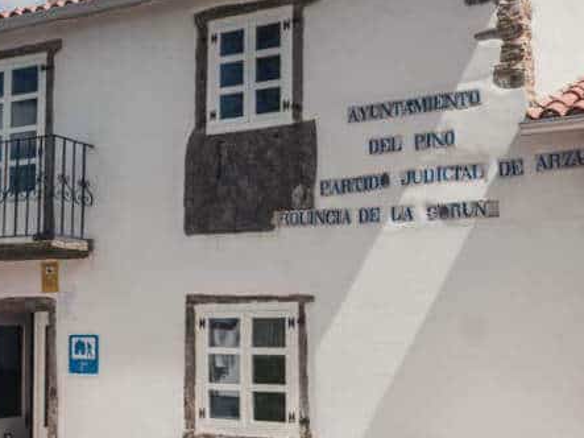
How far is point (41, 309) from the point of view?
10437mm

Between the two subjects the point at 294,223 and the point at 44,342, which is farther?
the point at 44,342

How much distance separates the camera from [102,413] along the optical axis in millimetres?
9999

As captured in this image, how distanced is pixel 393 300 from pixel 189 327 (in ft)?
6.50

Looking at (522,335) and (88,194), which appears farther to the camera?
(88,194)

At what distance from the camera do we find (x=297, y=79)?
364 inches

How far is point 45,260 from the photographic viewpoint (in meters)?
10.4

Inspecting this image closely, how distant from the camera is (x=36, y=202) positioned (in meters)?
10.3

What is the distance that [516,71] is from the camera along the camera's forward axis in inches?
327

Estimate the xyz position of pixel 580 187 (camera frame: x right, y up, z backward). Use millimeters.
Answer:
(2113, 229, -7974)

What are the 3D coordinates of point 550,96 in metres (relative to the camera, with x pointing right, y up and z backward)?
(2.05, 0.97, -8.60)

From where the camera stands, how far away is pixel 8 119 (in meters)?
10.8

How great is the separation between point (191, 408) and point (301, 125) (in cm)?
269

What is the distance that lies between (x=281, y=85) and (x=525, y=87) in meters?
2.16

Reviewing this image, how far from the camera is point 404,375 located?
28.0ft

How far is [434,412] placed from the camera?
8.39m

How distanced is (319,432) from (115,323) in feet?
7.69

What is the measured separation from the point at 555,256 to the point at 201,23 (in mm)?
3901

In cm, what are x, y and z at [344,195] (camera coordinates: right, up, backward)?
(44, 19, -893)

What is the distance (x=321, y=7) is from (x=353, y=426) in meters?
3.57

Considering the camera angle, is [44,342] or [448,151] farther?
[44,342]
